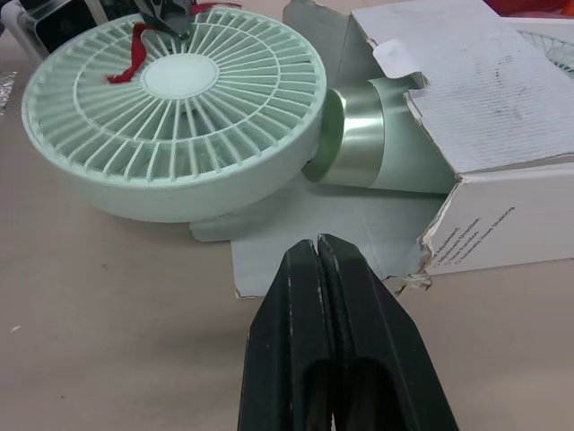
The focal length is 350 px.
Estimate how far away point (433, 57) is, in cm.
18.3
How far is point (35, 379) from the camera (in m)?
0.141
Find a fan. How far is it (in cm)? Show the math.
Pixel: (180, 118)
Edge pixels: (25, 129), (323, 105)
Span in the image = sqrt((323 - 25)**2 + (129 - 105)**2) = 299 px
Physical span ~ 12.5 cm
Distance from the camera = focal length * physical span / span in the image = 350 * 12.5 / 299 = 14.6 cm
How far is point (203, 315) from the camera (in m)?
0.166
